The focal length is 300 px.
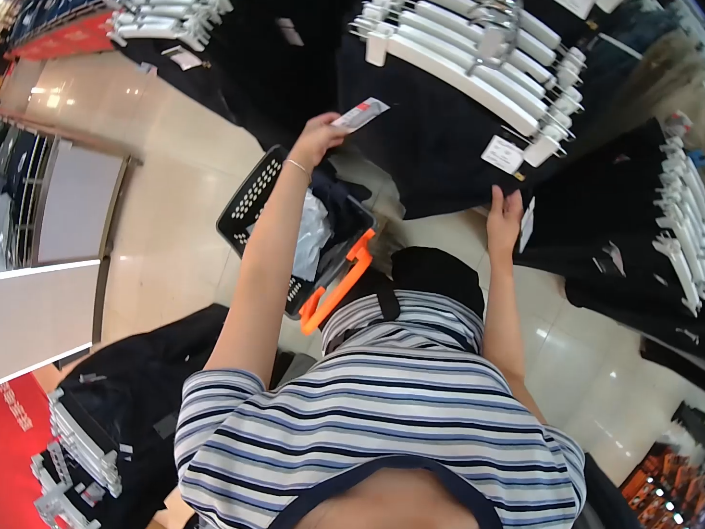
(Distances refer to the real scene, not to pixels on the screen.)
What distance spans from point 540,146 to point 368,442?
366 mm

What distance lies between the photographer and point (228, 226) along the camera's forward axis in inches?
39.19

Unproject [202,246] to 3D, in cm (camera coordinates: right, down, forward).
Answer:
(-92.0, -11.2, 165.5)

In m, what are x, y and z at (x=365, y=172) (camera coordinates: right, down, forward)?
(0.068, -0.449, 1.410)

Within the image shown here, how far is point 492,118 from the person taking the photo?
297 mm

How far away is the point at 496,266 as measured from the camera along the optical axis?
43.3cm

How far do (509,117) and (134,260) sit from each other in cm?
217.6

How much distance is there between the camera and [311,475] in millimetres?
166

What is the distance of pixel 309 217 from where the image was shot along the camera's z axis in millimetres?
1114

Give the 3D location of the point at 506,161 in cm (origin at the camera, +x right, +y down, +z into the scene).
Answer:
(20.6, -13.5, 33.7)

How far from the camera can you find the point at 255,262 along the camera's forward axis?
1.226 ft

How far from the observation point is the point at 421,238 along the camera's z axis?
4.547ft

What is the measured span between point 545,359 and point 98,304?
10.537ft

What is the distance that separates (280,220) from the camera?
41.2 cm

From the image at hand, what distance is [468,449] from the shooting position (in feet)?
0.607
